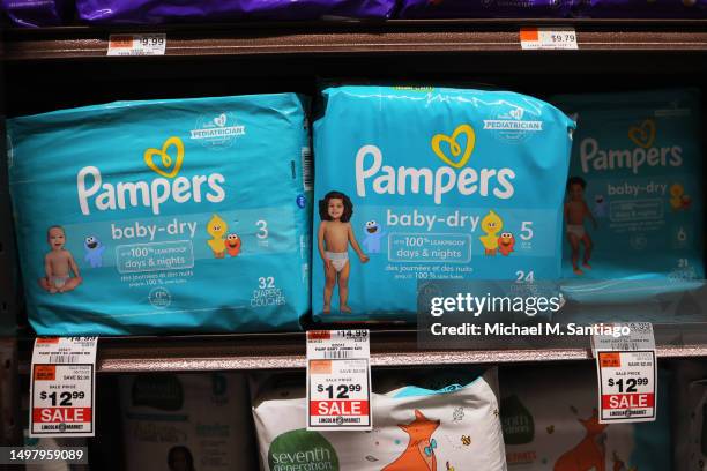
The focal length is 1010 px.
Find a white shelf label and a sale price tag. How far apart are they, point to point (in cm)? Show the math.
White shelf label: pixel (339, 380), depth ≈ 104.5 cm
Sale price tag: pixel (626, 373), depth ≈ 107.1 cm
Gap in the image plane ≈ 30.6 cm
Depth gap = 107.1 − 104.5 = 2.6 cm
Distance = √(gap in the image plane² + depth gap²) = √(30.6² + 2.6²) = 30.7 cm
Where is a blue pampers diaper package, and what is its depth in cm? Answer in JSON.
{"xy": [163, 216], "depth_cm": 105.4}
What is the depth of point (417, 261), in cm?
105.9
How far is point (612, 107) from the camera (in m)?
1.161
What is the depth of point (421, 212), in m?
1.058
